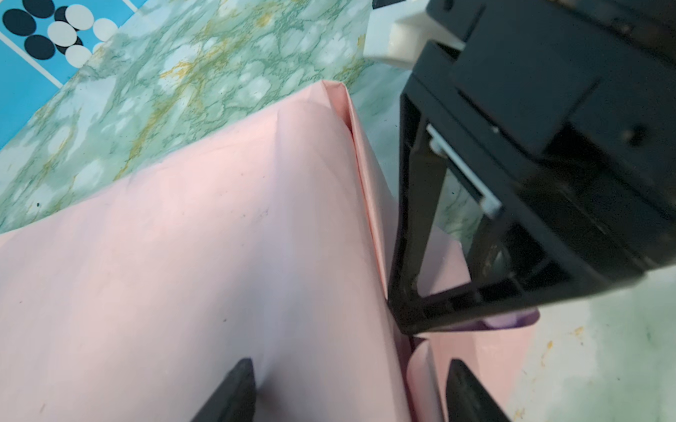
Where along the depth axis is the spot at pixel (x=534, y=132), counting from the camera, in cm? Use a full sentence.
Measured from the camera, the spot at pixel (x=534, y=132) is 6.0 cm away.
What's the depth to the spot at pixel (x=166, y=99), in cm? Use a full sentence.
From the lens, the spot at pixel (x=166, y=99) is about 28.5 cm away.
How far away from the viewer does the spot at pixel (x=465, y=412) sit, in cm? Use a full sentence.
Looking through the camera, the spot at pixel (x=465, y=412) is about 8.1 cm away.
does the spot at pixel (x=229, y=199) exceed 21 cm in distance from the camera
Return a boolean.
False
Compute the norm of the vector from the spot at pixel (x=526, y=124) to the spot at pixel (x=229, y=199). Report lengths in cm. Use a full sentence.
The spot at pixel (x=526, y=124) and the spot at pixel (x=229, y=199) sit about 11.0 cm from each other.
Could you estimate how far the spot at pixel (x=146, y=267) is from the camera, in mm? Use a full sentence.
From where the picture was taken, the spot at pixel (x=146, y=267) is about 142 mm away.
